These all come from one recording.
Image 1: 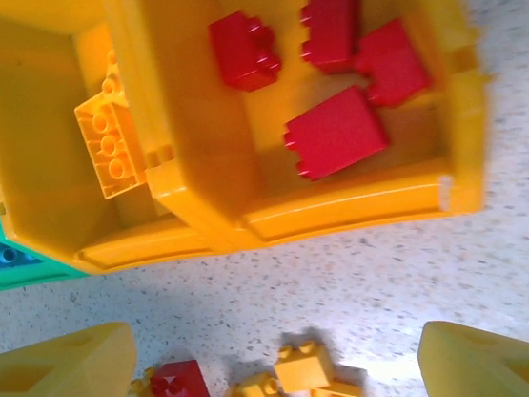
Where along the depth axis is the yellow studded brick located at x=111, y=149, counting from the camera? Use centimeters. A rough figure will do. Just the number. 25
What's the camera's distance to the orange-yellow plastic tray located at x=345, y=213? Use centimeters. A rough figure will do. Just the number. 17
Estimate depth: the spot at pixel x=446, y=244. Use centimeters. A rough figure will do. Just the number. 19
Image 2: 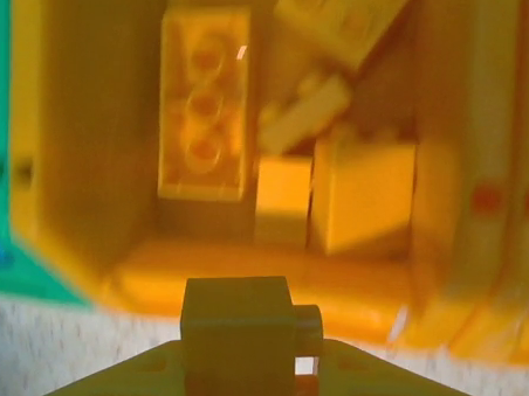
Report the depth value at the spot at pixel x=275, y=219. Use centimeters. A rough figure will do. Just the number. 17
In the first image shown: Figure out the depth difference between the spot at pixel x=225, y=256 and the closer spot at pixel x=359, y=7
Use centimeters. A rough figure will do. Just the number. 7
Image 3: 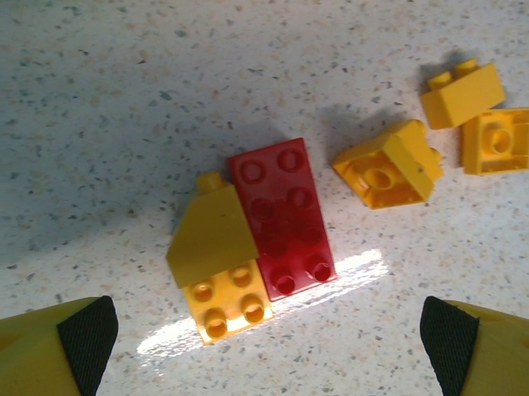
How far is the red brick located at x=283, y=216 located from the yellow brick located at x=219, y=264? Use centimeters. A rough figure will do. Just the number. 3
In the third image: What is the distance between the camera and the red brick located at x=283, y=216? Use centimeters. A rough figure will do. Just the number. 13
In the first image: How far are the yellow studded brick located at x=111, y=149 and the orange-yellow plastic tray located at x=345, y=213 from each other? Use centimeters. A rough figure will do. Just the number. 16
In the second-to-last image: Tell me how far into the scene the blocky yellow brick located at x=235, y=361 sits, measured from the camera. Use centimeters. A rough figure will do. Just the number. 8
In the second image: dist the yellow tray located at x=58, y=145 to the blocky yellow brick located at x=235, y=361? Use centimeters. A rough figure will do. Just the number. 8
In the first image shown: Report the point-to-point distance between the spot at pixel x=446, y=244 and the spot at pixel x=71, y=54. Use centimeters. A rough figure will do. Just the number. 27
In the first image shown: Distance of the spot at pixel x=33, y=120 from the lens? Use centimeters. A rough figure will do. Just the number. 23
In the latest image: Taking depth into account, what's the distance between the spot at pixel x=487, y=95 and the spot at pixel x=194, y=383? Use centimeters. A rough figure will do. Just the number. 19
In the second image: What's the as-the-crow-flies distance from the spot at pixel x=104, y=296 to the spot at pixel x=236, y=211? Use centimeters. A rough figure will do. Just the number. 6
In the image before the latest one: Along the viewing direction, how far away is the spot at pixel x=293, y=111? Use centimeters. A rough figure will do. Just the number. 15
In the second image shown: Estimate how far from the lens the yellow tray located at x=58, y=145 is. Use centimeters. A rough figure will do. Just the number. 12
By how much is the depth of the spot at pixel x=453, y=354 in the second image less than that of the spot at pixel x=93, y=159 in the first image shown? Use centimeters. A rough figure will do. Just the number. 11
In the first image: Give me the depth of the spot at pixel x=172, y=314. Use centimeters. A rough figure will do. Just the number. 28
